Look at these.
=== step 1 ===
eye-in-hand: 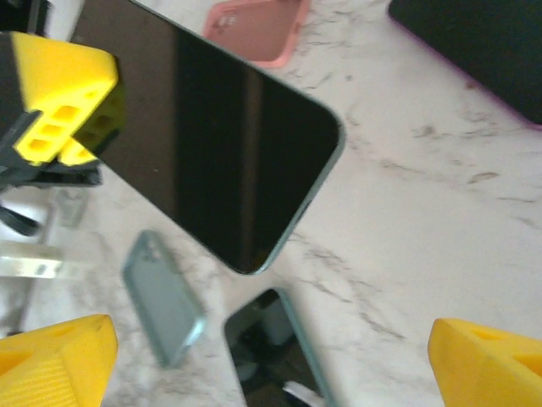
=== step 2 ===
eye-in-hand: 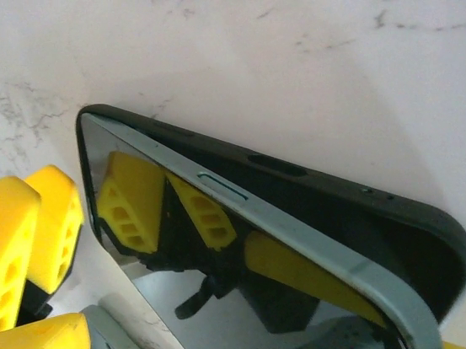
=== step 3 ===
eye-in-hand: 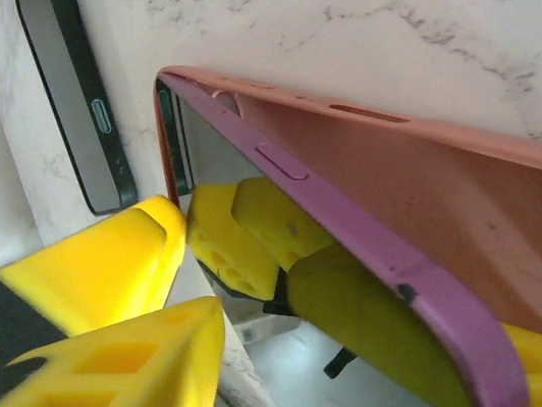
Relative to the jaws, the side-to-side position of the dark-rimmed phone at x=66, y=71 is 5.5in to the left.
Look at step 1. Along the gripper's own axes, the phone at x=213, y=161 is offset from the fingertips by 0.9in to the left, 1.3in up and 2.2in forward.
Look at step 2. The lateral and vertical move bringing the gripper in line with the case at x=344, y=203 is 1.3in to the right and 1.5in up.
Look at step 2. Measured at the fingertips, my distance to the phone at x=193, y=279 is 1.2in.
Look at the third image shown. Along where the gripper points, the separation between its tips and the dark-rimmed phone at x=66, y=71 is 6.0in.
